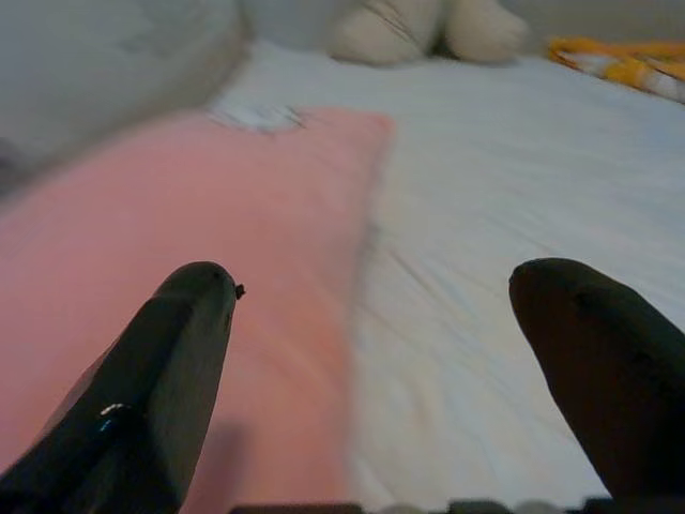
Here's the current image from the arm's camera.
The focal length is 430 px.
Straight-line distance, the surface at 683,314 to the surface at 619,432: 381 millimeters.
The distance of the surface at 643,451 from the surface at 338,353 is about 145 millimeters.
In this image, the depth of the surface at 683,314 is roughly 365 millimeters.
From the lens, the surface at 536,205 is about 511 millimeters away.
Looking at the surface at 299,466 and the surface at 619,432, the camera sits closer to the surface at 619,432.
